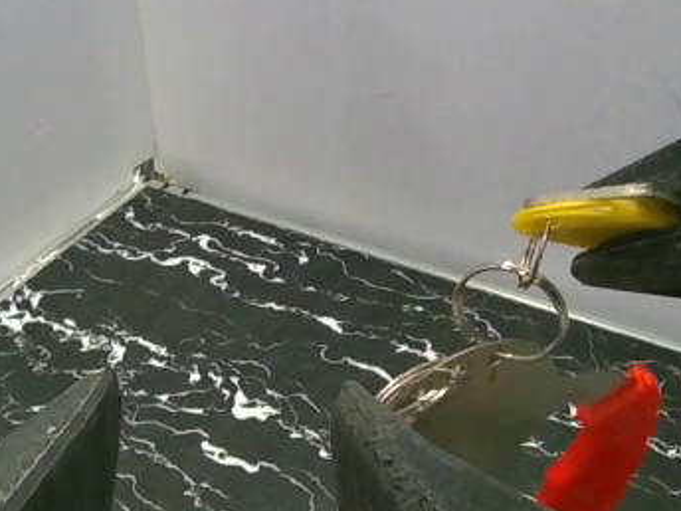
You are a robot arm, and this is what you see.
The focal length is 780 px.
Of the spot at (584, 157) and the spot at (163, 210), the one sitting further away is the spot at (163, 210).
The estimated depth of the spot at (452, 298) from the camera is 75 cm.
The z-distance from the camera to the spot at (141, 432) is 60 cm.
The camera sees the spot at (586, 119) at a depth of 67 cm.
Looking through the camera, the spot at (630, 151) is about 67 cm away.
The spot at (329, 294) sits 75 cm from the camera.
